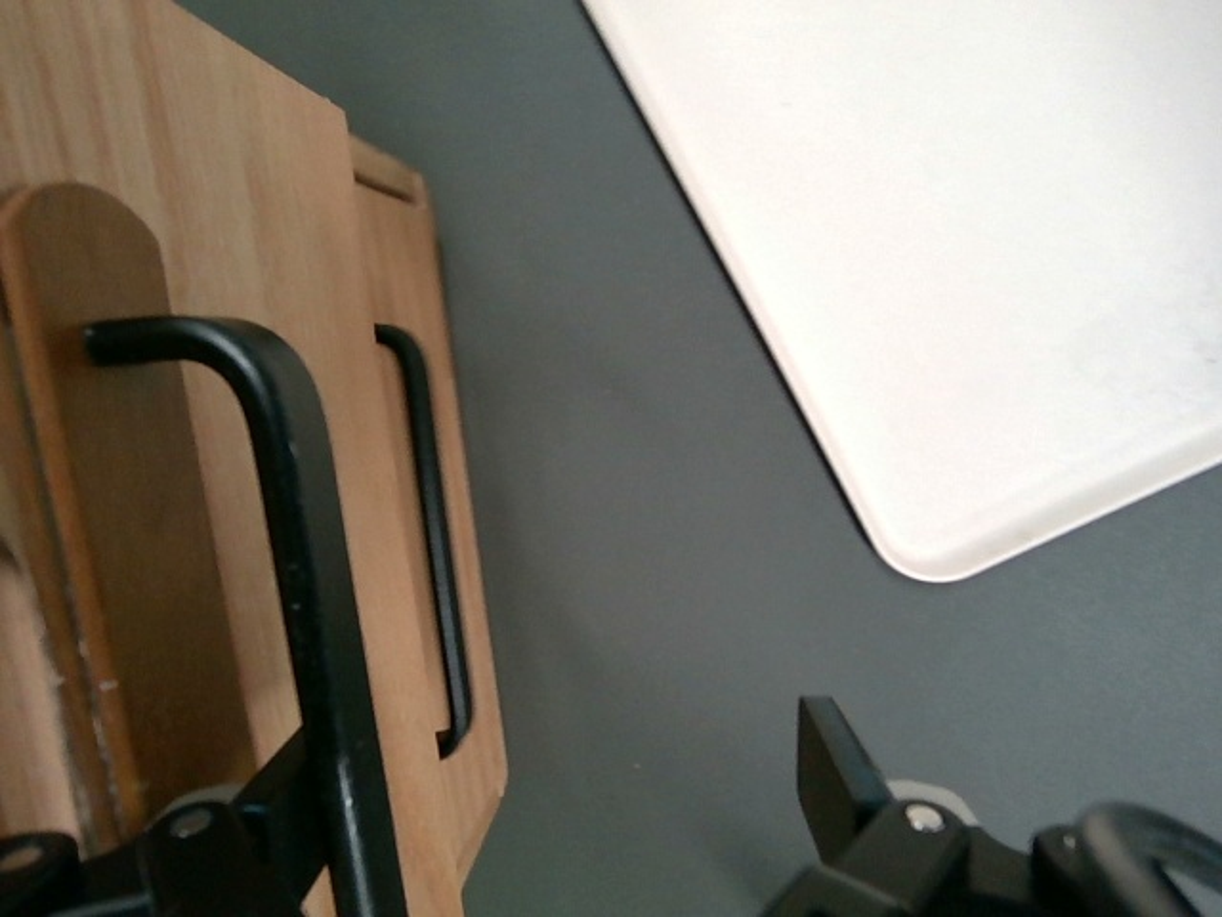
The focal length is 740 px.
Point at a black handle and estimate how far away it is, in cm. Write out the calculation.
Position in the image: (409, 358)
Edge pixels: (397, 328), (460, 741)
Size in the image = √((460 − 397)² + (741 − 328)²) = 418 px
Physical size ≈ 16.0 cm
Depth = focal length × physical size ÷ size in the image = 740 × 16.0 ÷ 418 = 28.3 cm
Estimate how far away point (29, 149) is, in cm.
12.0
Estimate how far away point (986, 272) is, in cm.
35.3
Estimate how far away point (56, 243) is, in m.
0.118
